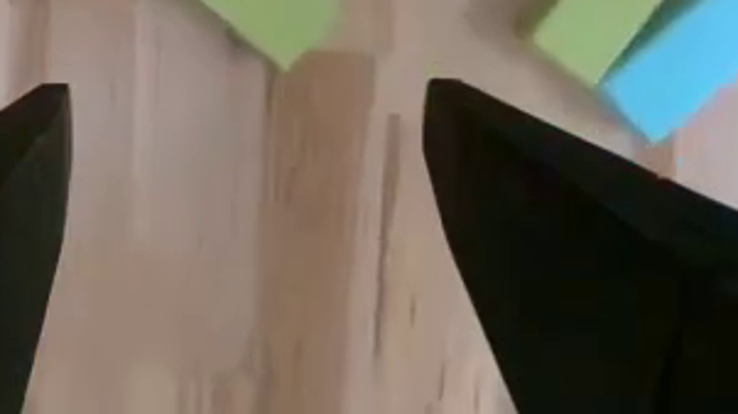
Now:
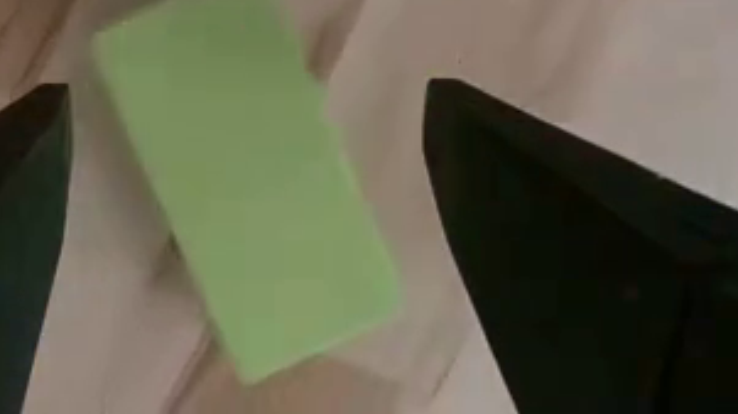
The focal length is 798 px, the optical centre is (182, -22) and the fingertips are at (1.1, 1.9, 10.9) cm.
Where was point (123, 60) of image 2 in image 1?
out of view
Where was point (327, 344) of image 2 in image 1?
[312, 42]
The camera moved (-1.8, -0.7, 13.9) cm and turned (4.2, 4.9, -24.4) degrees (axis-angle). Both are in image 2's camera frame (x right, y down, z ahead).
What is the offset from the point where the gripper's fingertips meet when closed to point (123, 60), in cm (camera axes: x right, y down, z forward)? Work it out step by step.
Same point in image 1: out of view, so can't triangulate
Depth ≈ 11.9 cm
Right of the camera = (x - centre x) · depth / focal length = (123 - 182) · 11.9 / 798 = -0.9 cm
Down from the camera = (y - centre y) · depth / focal length = (60 - (-22)) · 11.9 / 798 = 1.2 cm
From the fingertips = (right, down, depth) - fingertips = (-0.9, 1.2, 11.9) - (1.1, 1.9, 10.9) = (-2.0, -0.7, 1.0) cm
Between the fingers? maybe
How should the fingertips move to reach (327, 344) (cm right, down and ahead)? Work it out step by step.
Same point in image 1: (312, 42)
Lens distortion: small
Corrected for the turn = (312, 42) rotated by (-4.2, -4.9, 24.4) degrees = (195, 133)
Parallax in y = 133 - 344 = -211 px
Pixels from centre = 133 - (-22) = 155 px
Depth = (focal length · move down - pixels from centre · move ahead) / parallax = (798 · (-0.7) - 155 · 13.9) / (-211) = (-558.6 - 2154.5) / (-211) = -2713.1 / (-211) = 12.9 cm
Right of the camera = (x - centre x) · depth / focal length = (327 - 182) · 12.9 / 798 = 2.3 cm
Down from the camera = (y - centre y) · depth / focal length = (344 - (-22)) · 12.9 / 798 = 5.9 cm
From the fingertips = (right, down, depth) - fingertips = (2.3, 5.9, 12.9) - (1.1, 1.9, 10.9) = (1.2, 4.0, 2.0) cm
Between the fingers? no
